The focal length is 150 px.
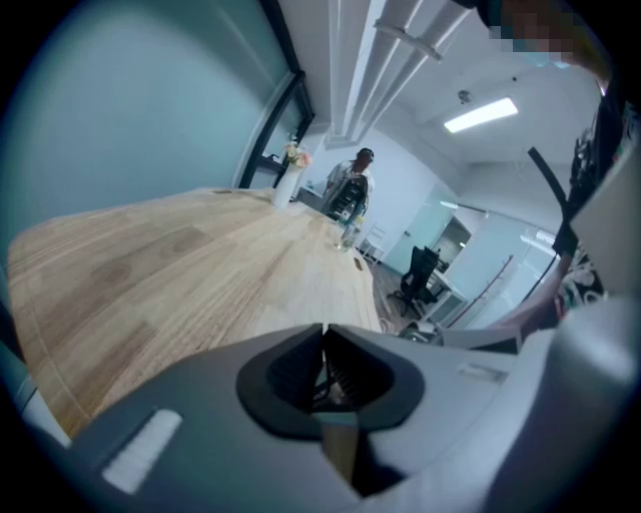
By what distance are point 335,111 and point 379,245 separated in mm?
2856

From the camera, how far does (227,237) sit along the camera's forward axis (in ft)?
1.113

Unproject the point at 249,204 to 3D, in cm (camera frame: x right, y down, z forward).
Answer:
(-32.3, -20.6, 60.4)

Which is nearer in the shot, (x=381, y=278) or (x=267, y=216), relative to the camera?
(x=267, y=216)

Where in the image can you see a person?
(362,162)

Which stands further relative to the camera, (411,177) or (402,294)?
(411,177)

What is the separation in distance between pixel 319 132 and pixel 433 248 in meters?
3.752

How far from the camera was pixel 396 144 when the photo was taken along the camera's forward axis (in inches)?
107.08

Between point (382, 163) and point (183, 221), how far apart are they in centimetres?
356.6

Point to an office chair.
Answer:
(416, 276)

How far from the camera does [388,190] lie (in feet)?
10.153

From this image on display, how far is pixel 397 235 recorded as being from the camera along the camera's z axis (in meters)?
3.456

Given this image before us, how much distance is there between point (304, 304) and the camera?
0.296 meters

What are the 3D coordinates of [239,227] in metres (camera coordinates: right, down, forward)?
(-0.247, -0.071, 0.407)

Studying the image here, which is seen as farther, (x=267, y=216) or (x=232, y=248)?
(x=267, y=216)

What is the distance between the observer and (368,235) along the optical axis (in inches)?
137.23

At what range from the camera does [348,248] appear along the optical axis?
719mm

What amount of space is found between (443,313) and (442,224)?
7.365ft

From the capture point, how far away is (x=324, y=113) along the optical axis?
1.565 m
